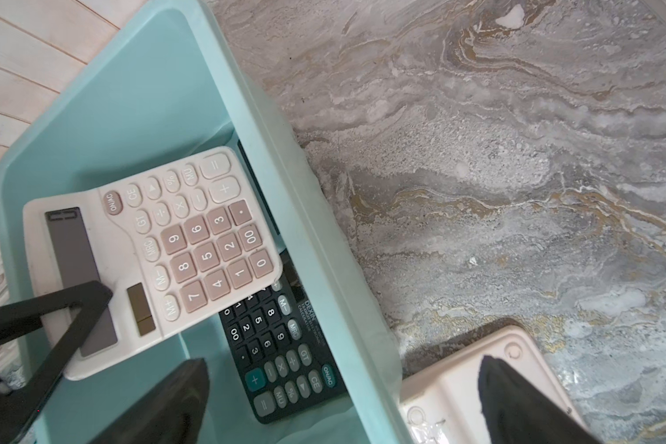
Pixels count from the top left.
Measure the sideways offset of the black calculator at (278, 343) from the jaws. (in cm) No need to be exact. Digits only. Count left as positive.
+6

What's the camera depth reading for the black calculator at (278, 343)? (in cm) No need to be exact. Digits only.
27

